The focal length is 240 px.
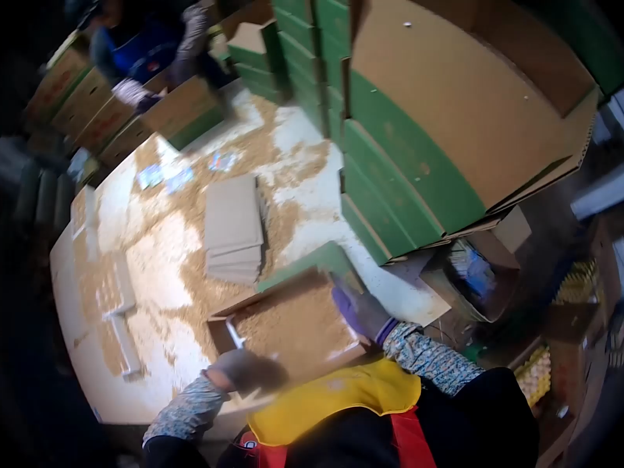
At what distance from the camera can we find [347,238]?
2.250 feet

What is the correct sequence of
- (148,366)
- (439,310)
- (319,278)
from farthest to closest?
(148,366), (439,310), (319,278)

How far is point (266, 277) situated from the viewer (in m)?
0.683

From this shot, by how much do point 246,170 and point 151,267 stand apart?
52.2cm

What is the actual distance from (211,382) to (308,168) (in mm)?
655

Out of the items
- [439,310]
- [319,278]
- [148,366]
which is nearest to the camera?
[319,278]

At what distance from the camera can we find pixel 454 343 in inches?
47.11

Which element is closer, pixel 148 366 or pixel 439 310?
pixel 439 310

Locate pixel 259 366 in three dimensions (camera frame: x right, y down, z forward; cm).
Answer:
(-11.5, 29.4, 46.4)

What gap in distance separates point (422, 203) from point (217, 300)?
67.6cm

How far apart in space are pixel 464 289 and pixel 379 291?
10.74 inches

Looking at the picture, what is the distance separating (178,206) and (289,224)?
43.1 cm

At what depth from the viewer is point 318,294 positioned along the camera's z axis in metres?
0.499

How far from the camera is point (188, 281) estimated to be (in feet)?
2.367

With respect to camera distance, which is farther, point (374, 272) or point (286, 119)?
point (286, 119)

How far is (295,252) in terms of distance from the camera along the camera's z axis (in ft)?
2.309

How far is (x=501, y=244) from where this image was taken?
481 millimetres

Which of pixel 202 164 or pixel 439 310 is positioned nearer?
pixel 439 310

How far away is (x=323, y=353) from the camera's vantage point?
0.473 m

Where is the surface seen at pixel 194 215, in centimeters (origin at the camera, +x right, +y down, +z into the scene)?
(-40.7, -6.3, 76.3)

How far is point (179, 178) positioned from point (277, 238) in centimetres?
47.5

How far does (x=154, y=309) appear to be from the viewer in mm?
736

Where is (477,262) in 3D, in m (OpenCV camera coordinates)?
(0.478, 0.086, 0.570)
